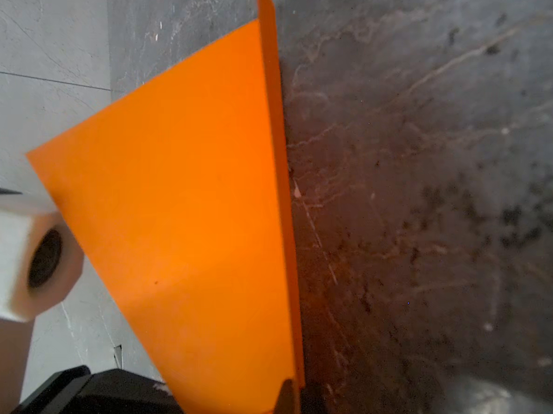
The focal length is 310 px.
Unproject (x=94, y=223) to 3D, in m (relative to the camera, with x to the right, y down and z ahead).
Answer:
(-0.059, 0.005, 0.108)

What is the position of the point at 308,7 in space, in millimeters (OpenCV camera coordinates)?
(12, -65, 111)

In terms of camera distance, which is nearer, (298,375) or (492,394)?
(492,394)

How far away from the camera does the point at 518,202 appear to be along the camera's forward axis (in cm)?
6.0

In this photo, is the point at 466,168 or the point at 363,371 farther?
the point at 363,371

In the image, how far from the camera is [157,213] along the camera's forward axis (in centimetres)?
10.6

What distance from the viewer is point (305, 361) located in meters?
0.121

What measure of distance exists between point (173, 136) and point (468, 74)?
3.31 inches

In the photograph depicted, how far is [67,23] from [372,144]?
0.606 metres

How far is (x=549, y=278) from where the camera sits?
0.182ft

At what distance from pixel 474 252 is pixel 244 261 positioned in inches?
2.60

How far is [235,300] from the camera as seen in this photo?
0.104m

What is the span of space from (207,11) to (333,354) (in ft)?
0.585

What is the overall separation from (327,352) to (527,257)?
0.072m

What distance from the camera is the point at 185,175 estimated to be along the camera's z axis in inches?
4.10

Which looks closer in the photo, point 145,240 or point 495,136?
point 495,136

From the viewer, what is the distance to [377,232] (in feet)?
0.294

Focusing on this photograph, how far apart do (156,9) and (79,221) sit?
221 mm

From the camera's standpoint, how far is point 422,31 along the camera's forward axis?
0.248 ft

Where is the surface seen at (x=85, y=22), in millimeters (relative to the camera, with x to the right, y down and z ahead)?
(-299, -274, 530)

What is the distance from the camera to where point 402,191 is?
3.23 inches
